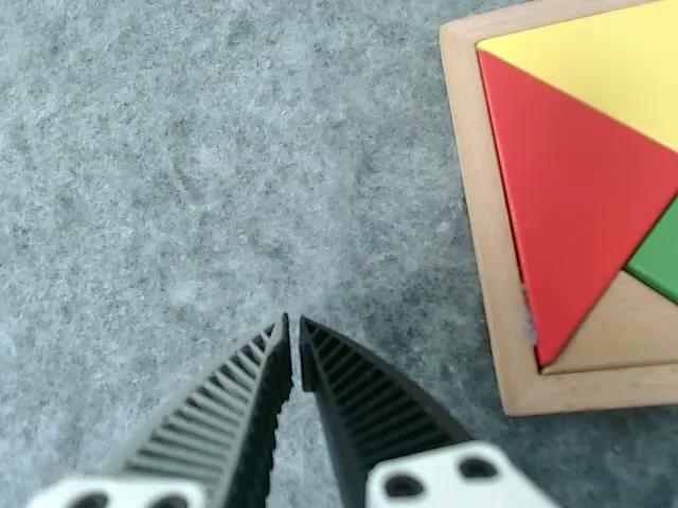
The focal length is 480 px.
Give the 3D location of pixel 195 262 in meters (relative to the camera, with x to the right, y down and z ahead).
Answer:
(-0.047, 0.001, 0.156)

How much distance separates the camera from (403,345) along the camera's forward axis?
0.449 feet

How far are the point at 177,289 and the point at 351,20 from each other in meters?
0.105

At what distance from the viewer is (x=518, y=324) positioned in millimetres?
128

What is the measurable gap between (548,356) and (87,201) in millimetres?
160

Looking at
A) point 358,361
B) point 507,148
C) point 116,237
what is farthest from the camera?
point 116,237

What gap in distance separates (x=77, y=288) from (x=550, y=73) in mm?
166

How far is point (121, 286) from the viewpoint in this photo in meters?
0.164

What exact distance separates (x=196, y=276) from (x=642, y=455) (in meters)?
0.134

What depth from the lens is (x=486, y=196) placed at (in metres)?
0.135

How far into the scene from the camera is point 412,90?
5.85 inches

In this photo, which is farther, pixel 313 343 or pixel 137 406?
pixel 137 406

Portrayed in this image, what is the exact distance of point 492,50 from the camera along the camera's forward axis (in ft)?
0.463

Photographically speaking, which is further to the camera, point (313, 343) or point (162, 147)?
point (162, 147)

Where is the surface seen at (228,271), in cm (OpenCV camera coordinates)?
(-3.5, 0.4, 15.4)

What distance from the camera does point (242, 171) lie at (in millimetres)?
159

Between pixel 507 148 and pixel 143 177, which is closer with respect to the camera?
pixel 507 148

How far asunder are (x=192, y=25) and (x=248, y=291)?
103 millimetres

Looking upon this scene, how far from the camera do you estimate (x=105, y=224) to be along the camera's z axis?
17.0 centimetres

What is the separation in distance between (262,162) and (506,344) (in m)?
0.094

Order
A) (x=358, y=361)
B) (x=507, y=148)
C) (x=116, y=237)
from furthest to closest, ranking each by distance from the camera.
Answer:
1. (x=116, y=237)
2. (x=507, y=148)
3. (x=358, y=361)

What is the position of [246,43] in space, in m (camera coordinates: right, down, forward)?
(-0.032, -0.076, 0.168)

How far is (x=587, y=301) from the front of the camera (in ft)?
0.407
